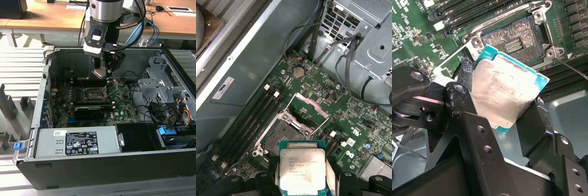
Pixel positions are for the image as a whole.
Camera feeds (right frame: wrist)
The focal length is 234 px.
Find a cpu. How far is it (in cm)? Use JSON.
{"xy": [499, 90], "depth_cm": 14.1}
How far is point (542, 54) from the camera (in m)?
0.27
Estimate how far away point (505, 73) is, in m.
0.14
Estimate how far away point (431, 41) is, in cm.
26.4
